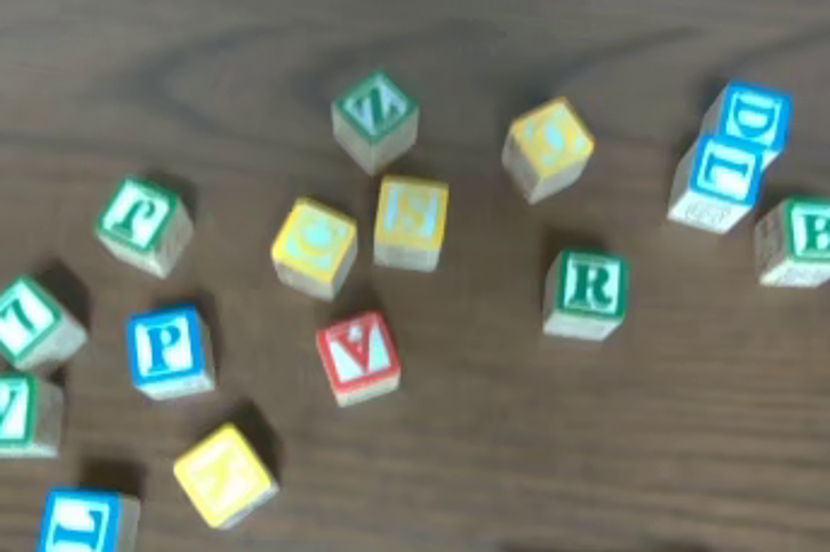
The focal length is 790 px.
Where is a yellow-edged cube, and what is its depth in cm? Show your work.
Position in the image: (312, 249)
Edge pixels: (280, 232), (349, 266)
Size in pixels = sqrt((349 - 280)^2 + (266 - 232)^2) = 77 px
Actual size: about 3.4 cm
Distance from the camera = focal length * actual size / size in pixels = 790 * 3.4 / 77 = 34.9 cm
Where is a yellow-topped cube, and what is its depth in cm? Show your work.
Position in the image: (220, 473)
Edge pixels: (198, 444), (249, 511)
Size in pixels = sqrt((249 - 198)^2 + (511 - 444)^2) = 84 px
Actual size: about 3.5 cm
Distance from the camera = focal length * actual size / size in pixels = 790 * 3.5 / 84 = 32.9 cm
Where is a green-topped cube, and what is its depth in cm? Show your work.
Position in the image: (372, 109)
Edge pixels: (350, 90), (404, 152)
Size in pixels = sqrt((404 - 350)^2 + (152 - 90)^2) = 82 px
Actual size: about 3.9 cm
Distance from the camera = focal length * actual size / size in pixels = 790 * 3.9 / 82 = 37.6 cm
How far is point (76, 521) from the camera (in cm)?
31.5
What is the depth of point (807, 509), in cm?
34.3
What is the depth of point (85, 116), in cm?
39.5
